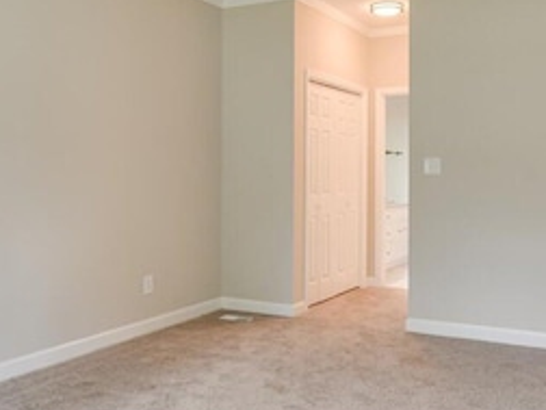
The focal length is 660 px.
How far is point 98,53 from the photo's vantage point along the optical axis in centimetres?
431

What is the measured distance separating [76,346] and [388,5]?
3496mm

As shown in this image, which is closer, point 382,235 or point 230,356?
point 230,356

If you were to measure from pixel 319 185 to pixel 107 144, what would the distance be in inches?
74.9

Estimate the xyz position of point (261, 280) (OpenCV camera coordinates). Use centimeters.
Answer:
(-8, 59, 541)

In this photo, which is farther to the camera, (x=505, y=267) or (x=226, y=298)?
(x=226, y=298)

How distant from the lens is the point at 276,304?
5327 mm

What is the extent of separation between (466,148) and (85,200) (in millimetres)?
2555

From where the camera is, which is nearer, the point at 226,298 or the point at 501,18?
the point at 501,18

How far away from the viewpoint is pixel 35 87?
154 inches

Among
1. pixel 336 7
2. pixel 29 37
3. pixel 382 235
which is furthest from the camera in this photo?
pixel 382 235

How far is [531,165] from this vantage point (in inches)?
168

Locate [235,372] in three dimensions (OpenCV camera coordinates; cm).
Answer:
(-20, 93, 389)

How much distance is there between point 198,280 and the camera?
210 inches

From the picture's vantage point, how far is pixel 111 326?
14.9 ft

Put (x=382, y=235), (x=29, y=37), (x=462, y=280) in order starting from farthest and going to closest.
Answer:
(x=382, y=235), (x=462, y=280), (x=29, y=37)

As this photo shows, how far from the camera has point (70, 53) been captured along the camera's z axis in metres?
4.11

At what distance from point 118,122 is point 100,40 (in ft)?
1.82

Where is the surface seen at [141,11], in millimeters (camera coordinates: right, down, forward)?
(-921, -1373, 4646)

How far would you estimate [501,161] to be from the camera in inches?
172

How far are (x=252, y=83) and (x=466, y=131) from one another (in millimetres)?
1816

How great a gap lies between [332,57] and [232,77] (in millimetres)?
917

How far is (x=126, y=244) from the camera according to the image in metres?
4.63
